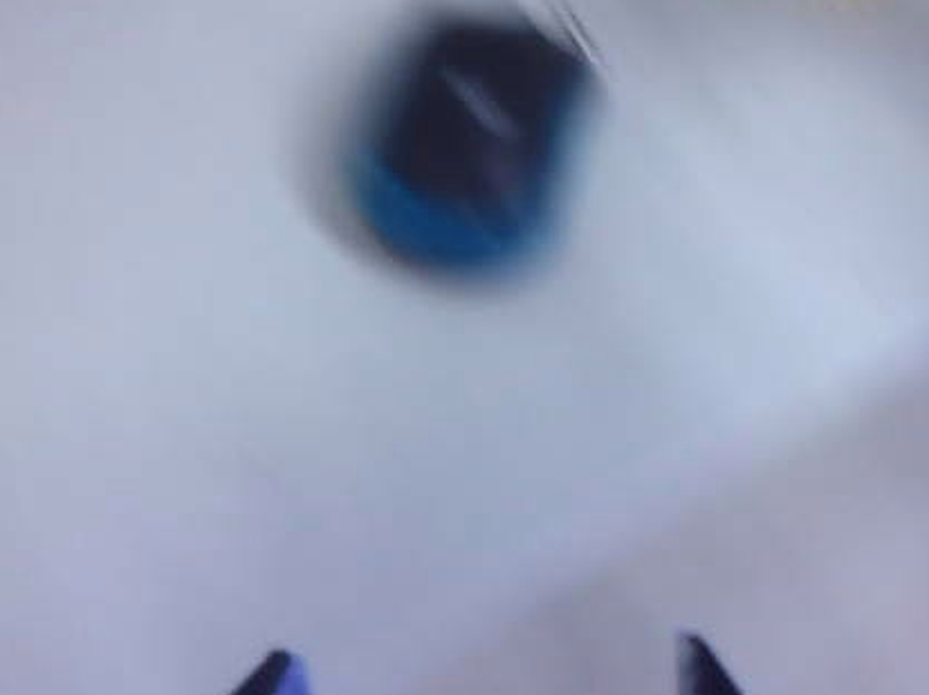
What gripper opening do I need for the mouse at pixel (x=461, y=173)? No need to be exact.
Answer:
50 millimeters
